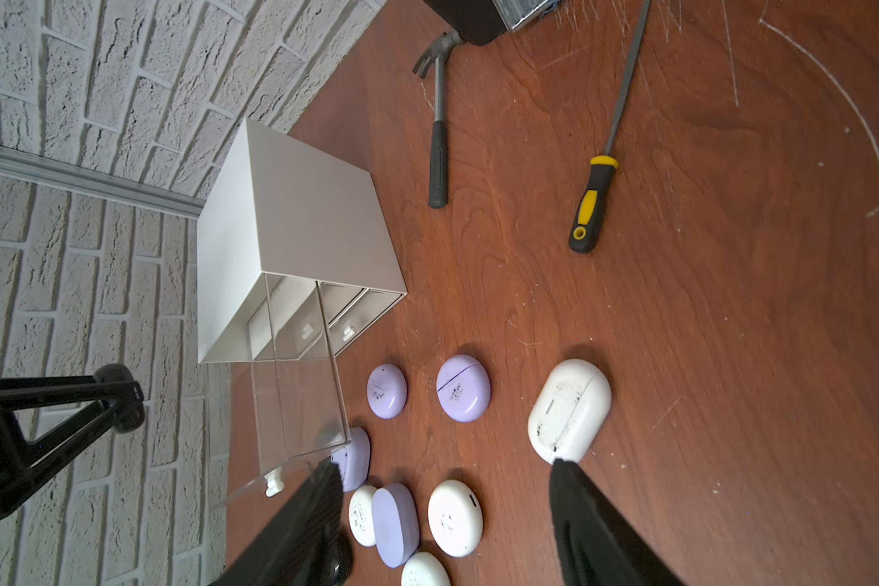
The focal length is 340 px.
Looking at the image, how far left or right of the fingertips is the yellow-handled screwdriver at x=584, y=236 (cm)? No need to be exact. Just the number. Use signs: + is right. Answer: 9
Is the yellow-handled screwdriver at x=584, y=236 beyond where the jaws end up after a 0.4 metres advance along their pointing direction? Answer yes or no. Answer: no
